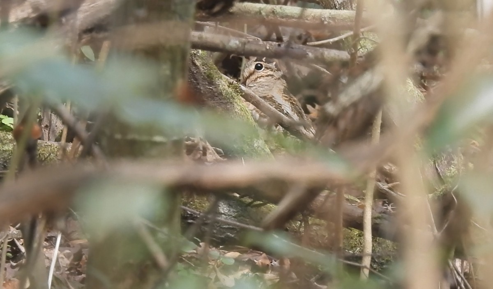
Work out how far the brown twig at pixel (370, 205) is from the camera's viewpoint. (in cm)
135.2 cm
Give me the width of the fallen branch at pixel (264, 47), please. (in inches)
1.1 in
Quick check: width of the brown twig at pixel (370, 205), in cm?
1.4 cm
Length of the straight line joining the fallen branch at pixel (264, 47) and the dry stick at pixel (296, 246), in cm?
51.3 cm
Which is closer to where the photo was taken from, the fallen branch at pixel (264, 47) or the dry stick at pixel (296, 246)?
The dry stick
